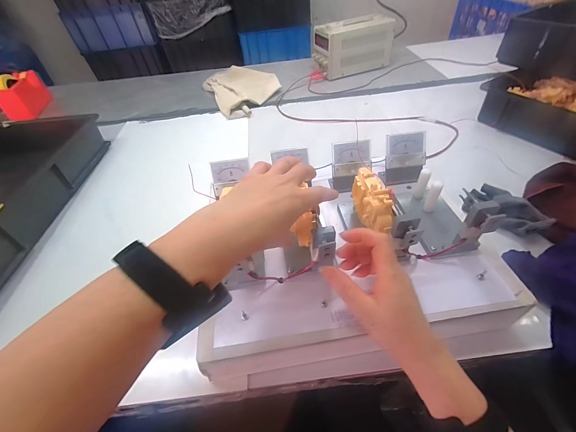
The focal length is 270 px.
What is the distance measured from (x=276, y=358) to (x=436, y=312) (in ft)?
0.667

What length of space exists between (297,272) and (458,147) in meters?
0.575

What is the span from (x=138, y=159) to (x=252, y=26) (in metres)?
1.581

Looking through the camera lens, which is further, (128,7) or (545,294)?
(128,7)

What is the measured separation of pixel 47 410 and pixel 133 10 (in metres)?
2.174

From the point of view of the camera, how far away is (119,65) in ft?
5.780

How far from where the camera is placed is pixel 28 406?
0.136 m

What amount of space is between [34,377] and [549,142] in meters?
0.889

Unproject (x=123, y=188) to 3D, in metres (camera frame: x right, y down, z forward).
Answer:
(-0.379, -0.062, 0.623)

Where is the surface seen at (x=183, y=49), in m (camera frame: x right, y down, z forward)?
(-0.691, -1.096, 1.788)

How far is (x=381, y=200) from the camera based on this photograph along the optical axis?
33.7 centimetres

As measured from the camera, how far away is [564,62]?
648 mm

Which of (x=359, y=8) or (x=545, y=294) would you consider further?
(x=359, y=8)

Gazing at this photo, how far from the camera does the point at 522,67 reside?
2.322ft

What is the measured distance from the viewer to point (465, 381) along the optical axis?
0.815ft

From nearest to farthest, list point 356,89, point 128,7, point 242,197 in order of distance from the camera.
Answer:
point 242,197 < point 356,89 < point 128,7

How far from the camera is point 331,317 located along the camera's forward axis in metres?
0.322

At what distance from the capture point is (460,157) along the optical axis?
65.8 cm

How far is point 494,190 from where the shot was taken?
1.632ft

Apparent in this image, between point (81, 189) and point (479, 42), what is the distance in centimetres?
145.8

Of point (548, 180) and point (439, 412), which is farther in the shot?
point (548, 180)

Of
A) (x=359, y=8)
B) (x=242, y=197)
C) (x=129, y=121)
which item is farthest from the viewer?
(x=359, y=8)

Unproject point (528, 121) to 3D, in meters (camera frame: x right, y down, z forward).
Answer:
(0.552, -0.217, 0.624)
